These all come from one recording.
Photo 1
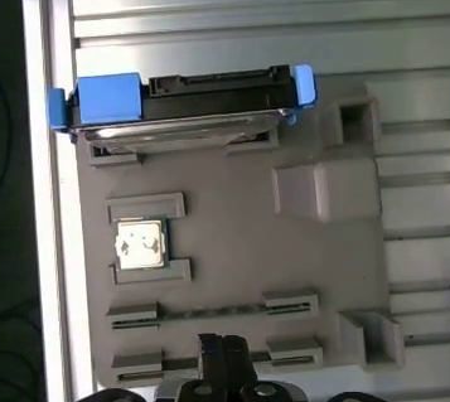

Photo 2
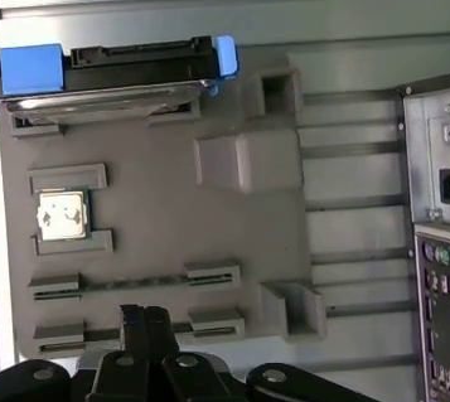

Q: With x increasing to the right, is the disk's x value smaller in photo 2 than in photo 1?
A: Yes.
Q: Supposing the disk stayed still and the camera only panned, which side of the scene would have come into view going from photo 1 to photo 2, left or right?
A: Right.
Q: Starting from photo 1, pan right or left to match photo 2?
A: Right.
